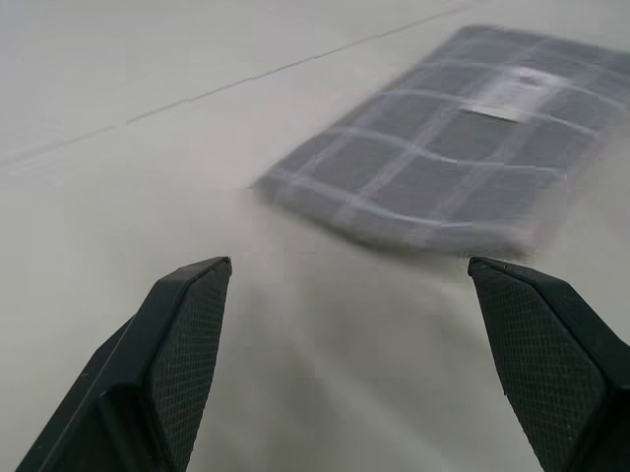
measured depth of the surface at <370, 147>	20.1 cm
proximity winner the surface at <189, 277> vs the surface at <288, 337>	the surface at <189, 277>
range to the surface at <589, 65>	25.0 cm
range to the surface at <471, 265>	10.3 cm
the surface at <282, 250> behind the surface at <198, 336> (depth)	7.7 cm
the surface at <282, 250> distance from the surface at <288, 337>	4.3 cm
